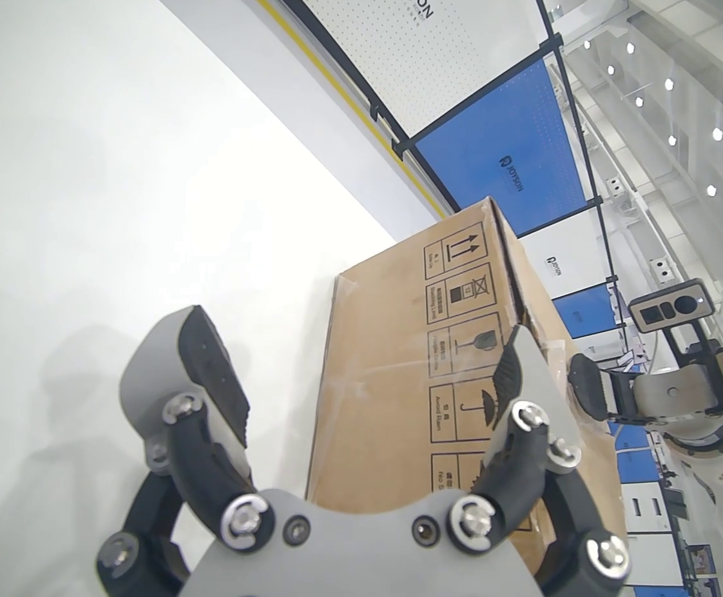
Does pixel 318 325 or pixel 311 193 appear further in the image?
pixel 311 193

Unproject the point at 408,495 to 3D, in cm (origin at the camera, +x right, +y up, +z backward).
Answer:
(2.6, -11.0, -16.4)

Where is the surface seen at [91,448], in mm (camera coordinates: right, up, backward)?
(-130, -72, -137)

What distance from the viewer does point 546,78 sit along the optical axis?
196.3 cm

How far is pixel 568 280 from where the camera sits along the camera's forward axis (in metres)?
3.679

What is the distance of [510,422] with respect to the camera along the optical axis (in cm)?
8.0

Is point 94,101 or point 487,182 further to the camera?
point 487,182

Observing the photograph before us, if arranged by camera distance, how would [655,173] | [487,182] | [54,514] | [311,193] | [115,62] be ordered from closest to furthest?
[54,514] < [115,62] < [311,193] < [487,182] < [655,173]

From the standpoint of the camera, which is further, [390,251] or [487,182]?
[487,182]

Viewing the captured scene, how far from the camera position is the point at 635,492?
7.133 feet

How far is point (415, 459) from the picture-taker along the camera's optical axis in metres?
0.172

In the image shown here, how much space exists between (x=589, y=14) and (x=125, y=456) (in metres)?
6.852

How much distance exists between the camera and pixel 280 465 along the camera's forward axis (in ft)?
0.684

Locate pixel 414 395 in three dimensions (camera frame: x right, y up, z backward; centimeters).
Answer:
(3.4, -6.2, -19.4)

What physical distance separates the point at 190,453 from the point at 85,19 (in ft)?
1.018

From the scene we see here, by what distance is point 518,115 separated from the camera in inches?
85.25

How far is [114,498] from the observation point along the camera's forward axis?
0.137 metres

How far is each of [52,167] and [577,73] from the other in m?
7.362

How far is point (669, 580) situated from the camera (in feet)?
5.812

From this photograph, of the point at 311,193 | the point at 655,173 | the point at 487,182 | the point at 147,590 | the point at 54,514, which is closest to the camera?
the point at 147,590

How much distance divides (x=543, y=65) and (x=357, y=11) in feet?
3.899

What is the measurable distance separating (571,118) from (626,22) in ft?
14.520

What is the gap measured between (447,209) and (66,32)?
9.416 ft
